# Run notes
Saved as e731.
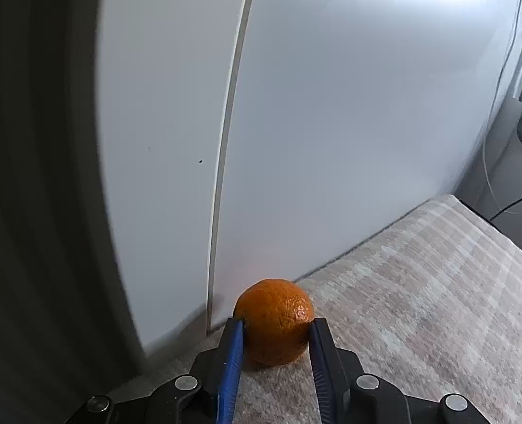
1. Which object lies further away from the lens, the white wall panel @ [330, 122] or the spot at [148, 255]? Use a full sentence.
Depth comparison of the white wall panel @ [330, 122] and the spot at [148, 255]: the farther is the white wall panel @ [330, 122].
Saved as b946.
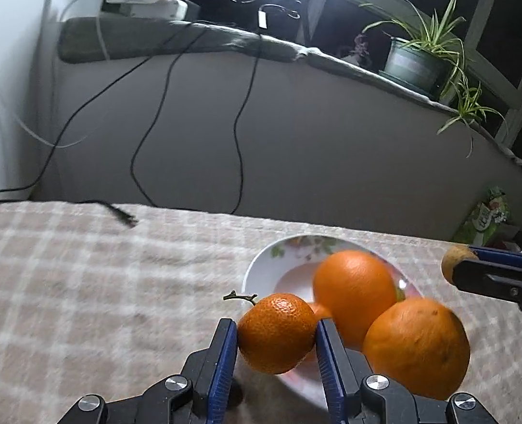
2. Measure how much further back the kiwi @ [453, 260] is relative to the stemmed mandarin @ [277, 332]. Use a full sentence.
The depth gap between the stemmed mandarin @ [277, 332] and the farther kiwi @ [453, 260] is 3.4 cm.
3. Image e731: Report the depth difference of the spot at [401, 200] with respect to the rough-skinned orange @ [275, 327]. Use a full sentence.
How much farther the spot at [401, 200] is than the rough-skinned orange @ [275, 327] from the camera: 13.7 cm.
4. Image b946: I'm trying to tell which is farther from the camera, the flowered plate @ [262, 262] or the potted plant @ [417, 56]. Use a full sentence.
Of the flowered plate @ [262, 262] and the potted plant @ [417, 56], the more distant from the viewpoint is the potted plant.
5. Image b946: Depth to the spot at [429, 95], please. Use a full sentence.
The range from the camera to the spot at [429, 95] is 58.1 cm.
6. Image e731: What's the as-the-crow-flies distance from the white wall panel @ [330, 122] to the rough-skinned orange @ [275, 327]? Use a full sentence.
Measured in 3D, the distance from the white wall panel @ [330, 122] to the rough-skinned orange @ [275, 327] is 8.8 cm.
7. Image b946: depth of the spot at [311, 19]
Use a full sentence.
The camera sees the spot at [311, 19] at a depth of 106.2 cm.
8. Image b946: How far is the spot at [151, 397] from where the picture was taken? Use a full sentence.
The z-distance from the camera to the spot at [151, 397] is 6.6 cm.
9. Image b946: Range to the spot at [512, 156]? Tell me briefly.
The depth at the spot at [512, 156] is 68.8 cm.
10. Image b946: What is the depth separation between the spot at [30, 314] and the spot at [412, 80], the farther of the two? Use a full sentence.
Relative to the camera, the spot at [412, 80] is deeper than the spot at [30, 314] by 41.7 cm.
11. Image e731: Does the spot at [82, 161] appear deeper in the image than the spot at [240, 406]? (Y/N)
N
